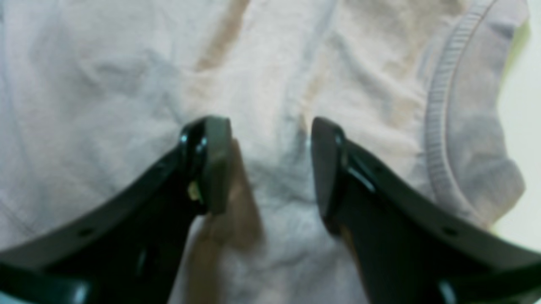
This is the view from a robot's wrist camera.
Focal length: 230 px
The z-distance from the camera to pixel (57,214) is 0.138 m.
